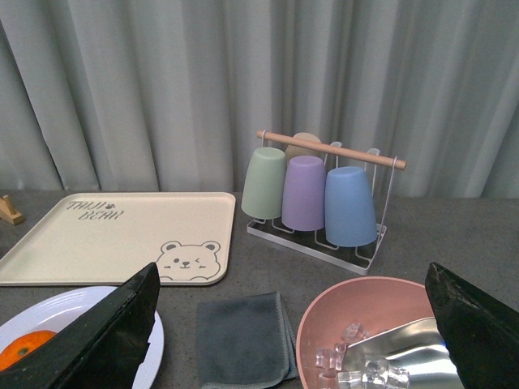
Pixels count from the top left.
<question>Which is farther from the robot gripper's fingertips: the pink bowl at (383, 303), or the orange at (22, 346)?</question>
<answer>orange</answer>
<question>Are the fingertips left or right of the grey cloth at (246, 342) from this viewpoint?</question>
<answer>right</answer>
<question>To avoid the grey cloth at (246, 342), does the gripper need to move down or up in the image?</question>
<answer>up</answer>
